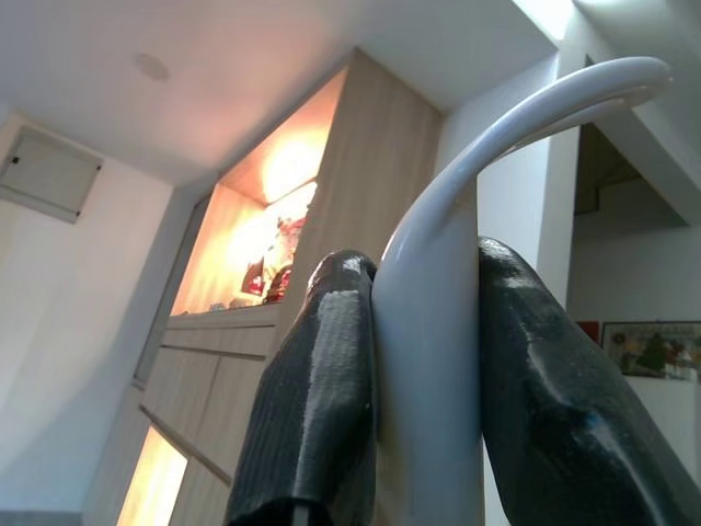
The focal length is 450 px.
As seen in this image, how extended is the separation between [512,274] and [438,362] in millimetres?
19

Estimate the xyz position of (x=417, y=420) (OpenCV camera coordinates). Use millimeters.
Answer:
(12, 28, 75)

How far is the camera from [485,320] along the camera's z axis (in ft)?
0.240

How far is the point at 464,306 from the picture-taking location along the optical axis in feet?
0.244

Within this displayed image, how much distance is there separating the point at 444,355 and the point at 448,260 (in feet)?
0.052

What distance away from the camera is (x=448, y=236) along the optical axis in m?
0.074

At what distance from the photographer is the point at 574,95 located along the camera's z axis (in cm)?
6.7

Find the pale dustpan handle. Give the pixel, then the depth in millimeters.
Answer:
(438, 328), 74 millimeters

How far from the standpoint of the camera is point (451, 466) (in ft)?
0.243

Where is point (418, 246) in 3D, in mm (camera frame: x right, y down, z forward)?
(12, -2, 74)

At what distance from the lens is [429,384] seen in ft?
0.243

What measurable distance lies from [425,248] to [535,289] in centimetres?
1.9

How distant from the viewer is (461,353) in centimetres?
7.4

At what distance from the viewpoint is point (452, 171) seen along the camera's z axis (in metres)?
0.077
